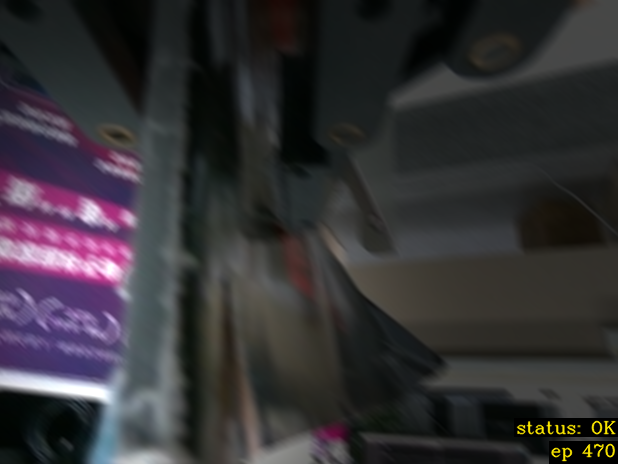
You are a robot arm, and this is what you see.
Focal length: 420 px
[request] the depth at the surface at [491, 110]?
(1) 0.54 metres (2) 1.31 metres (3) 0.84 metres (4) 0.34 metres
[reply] 2
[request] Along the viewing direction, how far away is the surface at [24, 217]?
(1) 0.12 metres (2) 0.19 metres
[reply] 2
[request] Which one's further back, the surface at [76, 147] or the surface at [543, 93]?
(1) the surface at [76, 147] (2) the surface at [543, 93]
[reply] 2
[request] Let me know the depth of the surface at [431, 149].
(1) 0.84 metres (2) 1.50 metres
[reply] 2
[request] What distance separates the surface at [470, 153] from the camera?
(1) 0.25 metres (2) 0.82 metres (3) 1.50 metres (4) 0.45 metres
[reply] 3
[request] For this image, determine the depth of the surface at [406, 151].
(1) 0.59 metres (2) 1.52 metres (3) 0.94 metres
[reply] 2
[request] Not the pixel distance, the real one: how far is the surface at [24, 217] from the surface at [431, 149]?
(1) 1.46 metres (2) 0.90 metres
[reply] 1
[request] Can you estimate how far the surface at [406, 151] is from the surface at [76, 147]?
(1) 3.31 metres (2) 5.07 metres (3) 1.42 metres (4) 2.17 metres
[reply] 3
